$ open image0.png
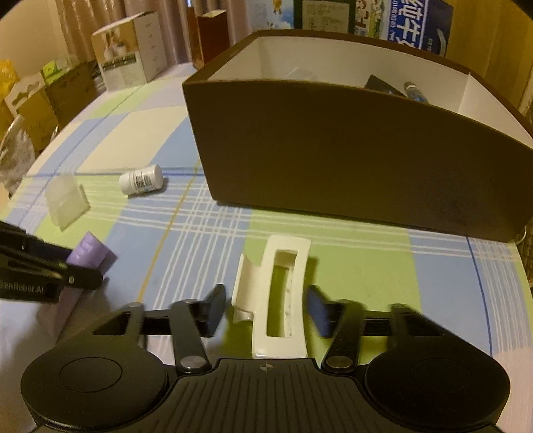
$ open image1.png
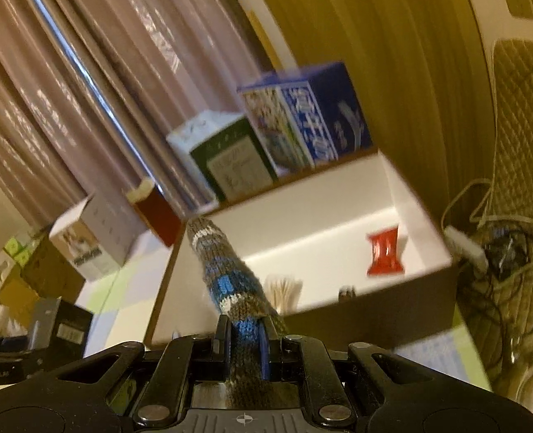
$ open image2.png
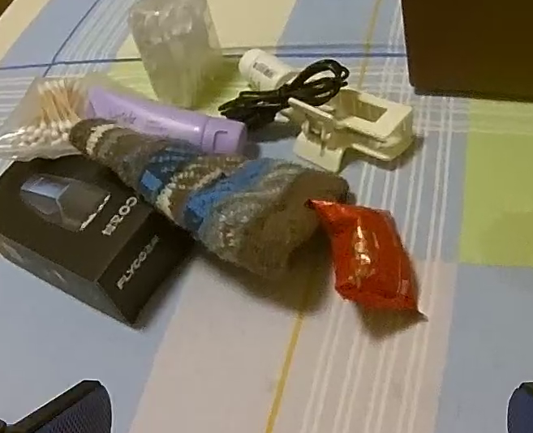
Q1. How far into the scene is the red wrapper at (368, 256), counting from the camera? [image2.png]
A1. 27.9 centimetres

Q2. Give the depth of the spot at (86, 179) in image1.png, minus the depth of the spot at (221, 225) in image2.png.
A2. 125.5 centimetres

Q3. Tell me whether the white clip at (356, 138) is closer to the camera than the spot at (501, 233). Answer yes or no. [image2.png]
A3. No

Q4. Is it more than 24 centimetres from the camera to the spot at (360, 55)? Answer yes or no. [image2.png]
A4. Yes

